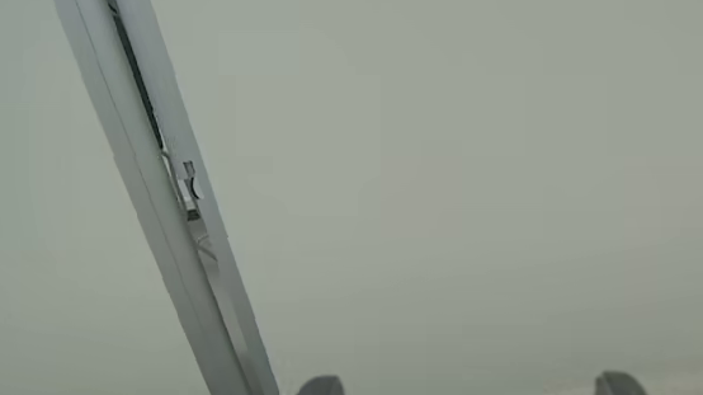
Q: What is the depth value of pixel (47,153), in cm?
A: 64.2
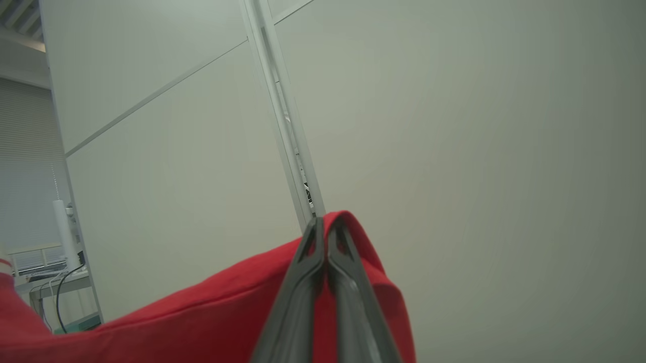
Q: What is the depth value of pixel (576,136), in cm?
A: 42.7
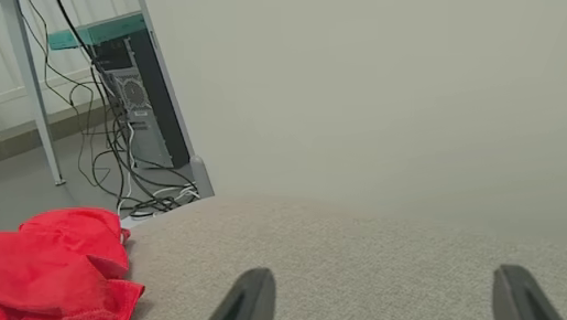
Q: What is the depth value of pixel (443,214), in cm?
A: 81.6
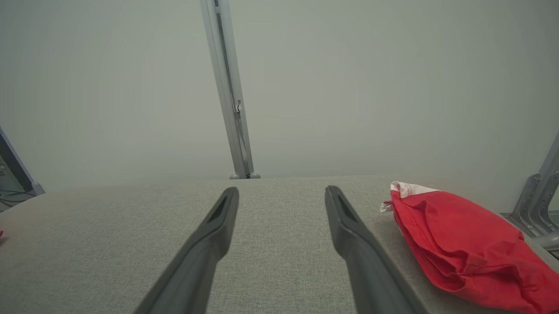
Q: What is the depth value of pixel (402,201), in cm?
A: 27.9
